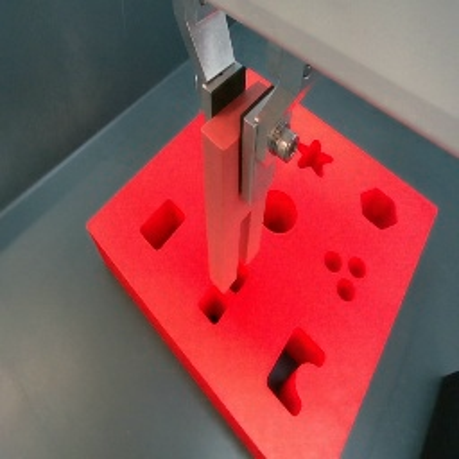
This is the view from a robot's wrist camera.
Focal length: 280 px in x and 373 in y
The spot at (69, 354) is 0.00 m above the table.
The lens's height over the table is 0.25 m.
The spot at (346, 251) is 0.05 m above the table.
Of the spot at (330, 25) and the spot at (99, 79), the spot at (99, 79) is lower.
